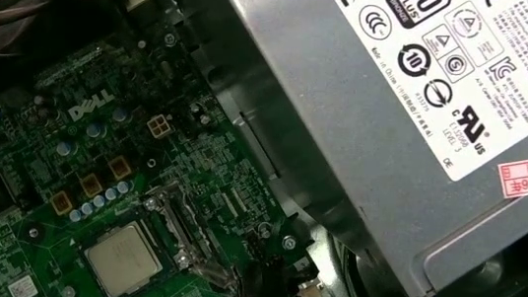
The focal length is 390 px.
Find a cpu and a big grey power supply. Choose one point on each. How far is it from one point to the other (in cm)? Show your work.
Cpu: pixel (123, 259), depth: about 20.8 cm
Big grey power supply: pixel (396, 22), depth: about 8.1 cm
Gap across the image: about 13.4 cm
Depth gap = 20.8 - 8.1 = 12.7 cm
Total distance = sqrt(gap across the image^2 + depth gap^2) = sqrt(13.4^2 + 12.7^2) = 18.5 cm
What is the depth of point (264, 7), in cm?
8.1
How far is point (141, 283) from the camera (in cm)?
20.8
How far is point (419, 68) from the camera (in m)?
0.080
